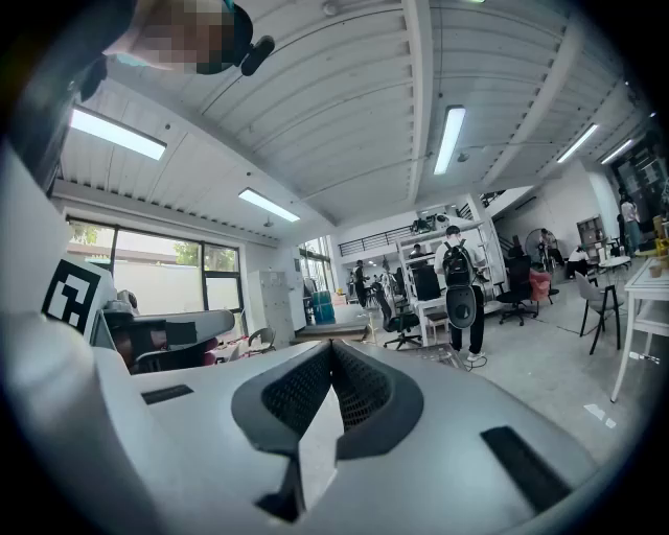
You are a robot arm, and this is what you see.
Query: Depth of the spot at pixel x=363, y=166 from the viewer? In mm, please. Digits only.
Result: 2055
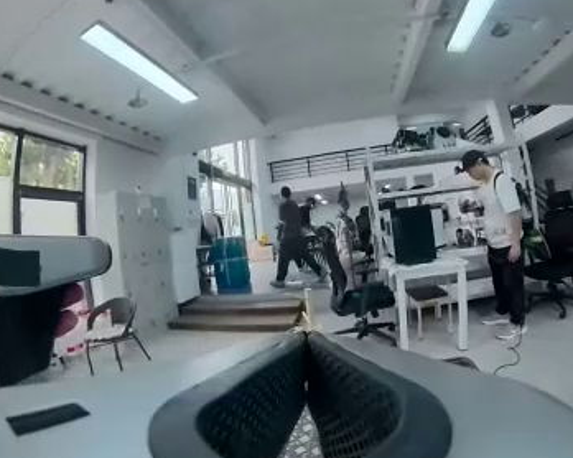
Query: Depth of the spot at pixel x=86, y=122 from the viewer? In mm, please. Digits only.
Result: 2338
